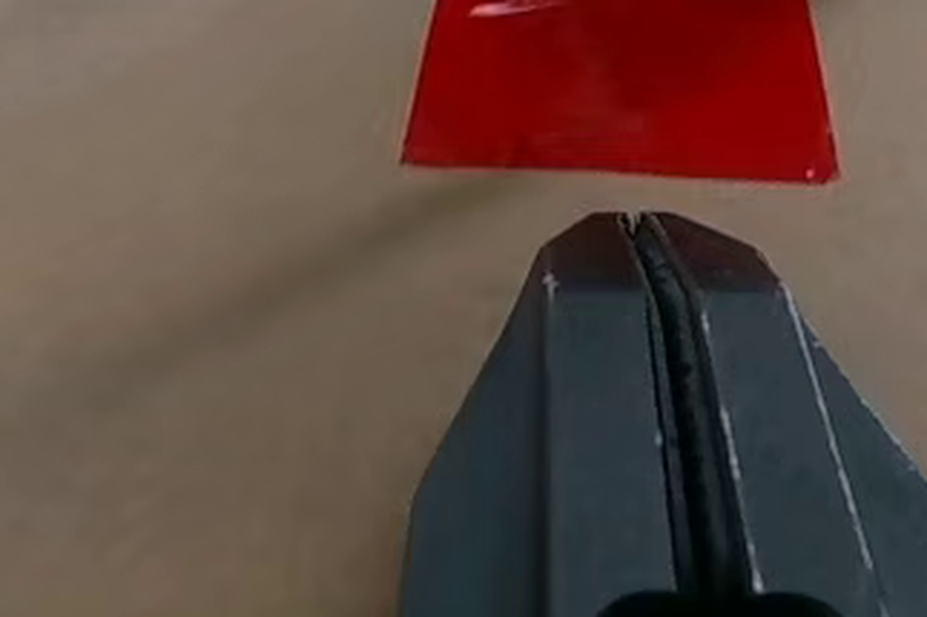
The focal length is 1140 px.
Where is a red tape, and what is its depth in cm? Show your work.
Pixel: (621, 73)
Edge pixels: (428, 33), (818, 52)
Apparent span = sqrt((818 - 428)**2 + (52 - 33)**2) = 390 px
Physical span ~ 4.5 cm
Depth = focal length * physical span / apparent span = 1140 * 4.5 / 390 = 13.2 cm
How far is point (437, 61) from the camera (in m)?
0.131
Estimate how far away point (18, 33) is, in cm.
13.4
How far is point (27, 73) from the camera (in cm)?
12.9
